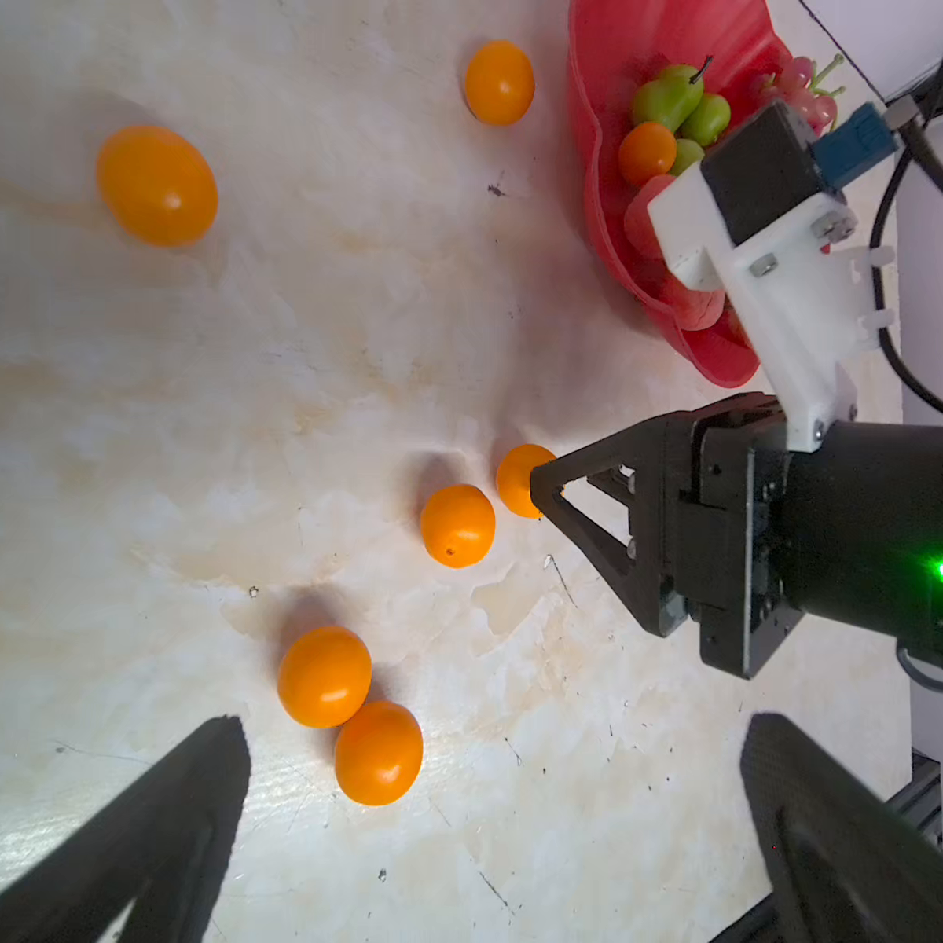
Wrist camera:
**Question:** Would a gripper nudging the red scalloped fruit bowl near (632, 37) straight to the image's closest side edge push it left or right?
Options: right | left
**Answer:** right

**Question:** To centre the orange ball near (155, 178) by extending the frame, which side should I extend, left or right?
Options: left | right
**Answer:** left

